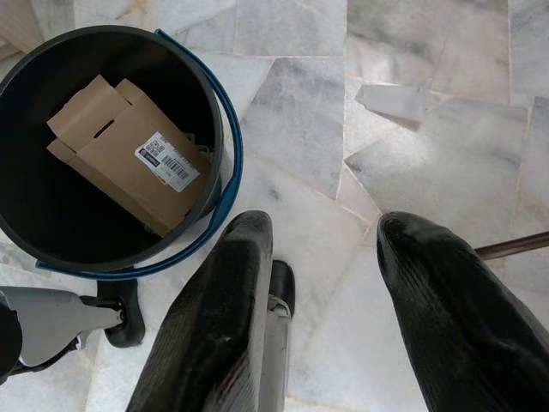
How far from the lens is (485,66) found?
2.226 ft

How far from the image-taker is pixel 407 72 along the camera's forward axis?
2.242ft

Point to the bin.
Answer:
(224,154)

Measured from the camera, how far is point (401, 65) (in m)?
0.685

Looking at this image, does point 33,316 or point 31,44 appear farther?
point 31,44

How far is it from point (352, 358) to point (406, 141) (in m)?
0.417

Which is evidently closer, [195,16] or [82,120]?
[82,120]

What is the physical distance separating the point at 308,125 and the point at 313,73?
0.107 meters

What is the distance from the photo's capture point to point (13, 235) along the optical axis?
1.299ft

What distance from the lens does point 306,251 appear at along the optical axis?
65.4 cm

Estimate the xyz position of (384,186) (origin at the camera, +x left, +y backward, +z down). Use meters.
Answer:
(-0.211, -0.663, -0.024)

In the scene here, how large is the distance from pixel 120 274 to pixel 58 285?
331 millimetres

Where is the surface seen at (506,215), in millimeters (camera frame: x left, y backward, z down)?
(-434, -648, 31)

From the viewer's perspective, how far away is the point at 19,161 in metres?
0.454

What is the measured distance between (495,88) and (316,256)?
0.473 metres

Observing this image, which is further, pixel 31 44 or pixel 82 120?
pixel 31 44

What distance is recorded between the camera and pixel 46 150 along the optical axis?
49.6 cm

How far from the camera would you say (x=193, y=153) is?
1.901 feet
